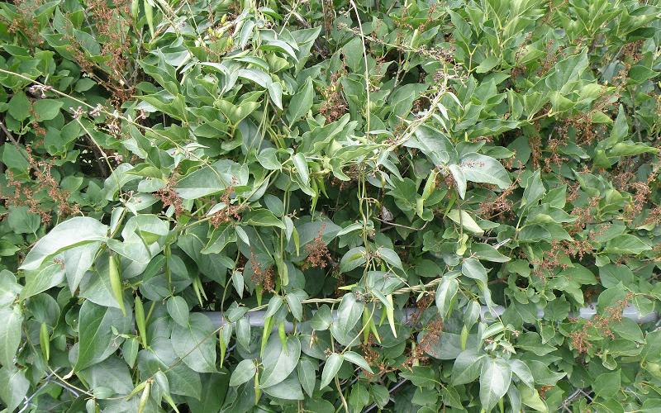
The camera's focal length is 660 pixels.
bigger object the seed pod @ <116, 282> | the brown flower cluster @ <598, 325>	the brown flower cluster
grip width for the seed pod @ <116, 282>	0.9 cm
Distance (the broad green leaf @ <64, 239>, the brown flower cluster @ <598, 325>)	56.7 cm
